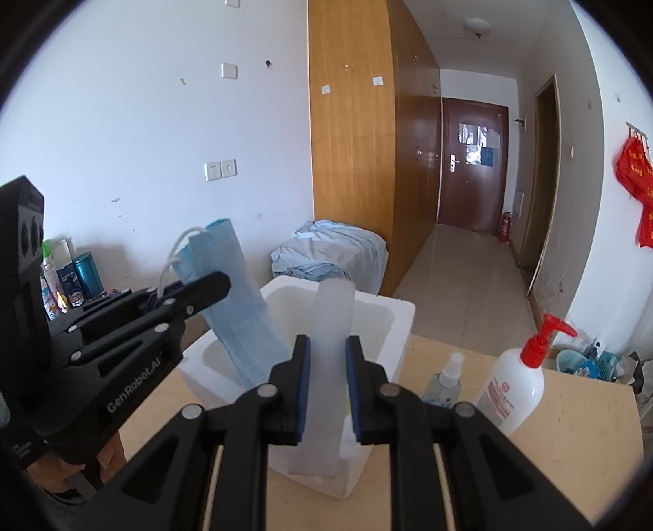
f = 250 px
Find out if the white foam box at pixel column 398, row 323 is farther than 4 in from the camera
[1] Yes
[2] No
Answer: 1
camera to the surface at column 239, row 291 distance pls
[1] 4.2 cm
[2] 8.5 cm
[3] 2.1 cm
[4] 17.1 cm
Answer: 4
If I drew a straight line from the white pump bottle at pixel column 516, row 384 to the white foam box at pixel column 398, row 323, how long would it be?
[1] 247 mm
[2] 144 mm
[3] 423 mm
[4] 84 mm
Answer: 2
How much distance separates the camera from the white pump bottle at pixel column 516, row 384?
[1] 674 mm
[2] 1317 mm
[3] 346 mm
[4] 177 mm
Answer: 4
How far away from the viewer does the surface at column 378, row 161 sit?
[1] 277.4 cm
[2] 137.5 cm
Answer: 2
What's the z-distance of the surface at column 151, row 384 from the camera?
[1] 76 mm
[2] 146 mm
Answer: 1
